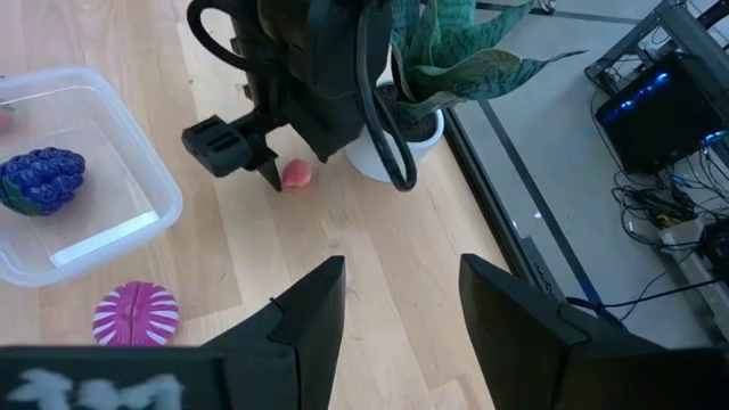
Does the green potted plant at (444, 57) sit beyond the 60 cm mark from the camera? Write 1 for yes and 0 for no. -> 0
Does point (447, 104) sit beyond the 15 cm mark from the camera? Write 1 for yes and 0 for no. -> 1
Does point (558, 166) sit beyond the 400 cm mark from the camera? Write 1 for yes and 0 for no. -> 0
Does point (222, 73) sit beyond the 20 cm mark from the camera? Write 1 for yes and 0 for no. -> 1
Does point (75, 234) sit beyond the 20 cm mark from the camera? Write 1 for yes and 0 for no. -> 1
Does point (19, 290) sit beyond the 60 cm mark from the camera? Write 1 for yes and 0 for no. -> 0
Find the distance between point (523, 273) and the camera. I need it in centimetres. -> 42.4 cm
